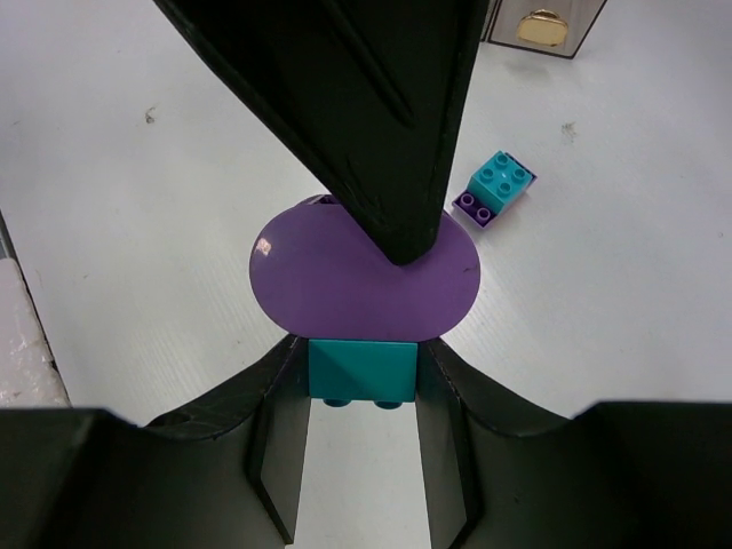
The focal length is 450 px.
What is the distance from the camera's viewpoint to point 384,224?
113 mm

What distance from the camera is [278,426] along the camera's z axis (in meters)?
0.092

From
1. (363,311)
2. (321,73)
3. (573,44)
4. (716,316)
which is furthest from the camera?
(573,44)

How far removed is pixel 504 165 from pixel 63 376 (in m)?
0.348

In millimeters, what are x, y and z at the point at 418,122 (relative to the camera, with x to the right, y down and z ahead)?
(12, -32, 96)

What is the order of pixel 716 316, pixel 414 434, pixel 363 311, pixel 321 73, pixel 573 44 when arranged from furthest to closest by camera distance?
pixel 573 44 > pixel 716 316 > pixel 414 434 > pixel 363 311 > pixel 321 73

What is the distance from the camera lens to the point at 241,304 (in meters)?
0.331

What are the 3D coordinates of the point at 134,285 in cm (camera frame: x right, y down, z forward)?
(-17.2, 1.0, 33.8)

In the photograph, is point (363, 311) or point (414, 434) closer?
point (363, 311)

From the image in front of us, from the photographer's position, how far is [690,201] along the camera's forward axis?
35.2 cm

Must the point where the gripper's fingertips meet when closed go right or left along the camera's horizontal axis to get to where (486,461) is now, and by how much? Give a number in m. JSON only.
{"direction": "right", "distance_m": 0.016}

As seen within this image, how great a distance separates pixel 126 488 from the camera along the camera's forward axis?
1.63 inches

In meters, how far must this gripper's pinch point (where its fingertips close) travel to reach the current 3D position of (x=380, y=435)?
0.177

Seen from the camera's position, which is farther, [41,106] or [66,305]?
[41,106]

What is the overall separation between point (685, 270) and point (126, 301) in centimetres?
41.9

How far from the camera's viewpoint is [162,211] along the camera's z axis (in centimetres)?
35.7

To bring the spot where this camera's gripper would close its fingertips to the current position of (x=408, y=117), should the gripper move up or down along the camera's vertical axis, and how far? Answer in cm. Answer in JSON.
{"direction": "up", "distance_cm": 5.3}

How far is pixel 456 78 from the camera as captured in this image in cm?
9.1

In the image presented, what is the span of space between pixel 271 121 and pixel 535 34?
14.31 inches

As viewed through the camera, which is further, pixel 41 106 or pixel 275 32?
pixel 41 106

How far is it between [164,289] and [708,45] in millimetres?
512

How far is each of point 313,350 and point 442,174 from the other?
6.0 centimetres

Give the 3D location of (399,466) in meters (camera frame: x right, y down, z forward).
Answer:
(0.025, 0.127, 0.295)

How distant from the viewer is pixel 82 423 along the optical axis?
0.035 m

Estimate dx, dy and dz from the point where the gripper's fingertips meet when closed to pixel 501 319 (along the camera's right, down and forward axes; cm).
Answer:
(10.1, 1.3, 17.6)

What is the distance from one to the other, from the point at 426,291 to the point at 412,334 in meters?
0.013

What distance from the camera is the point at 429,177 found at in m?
0.106
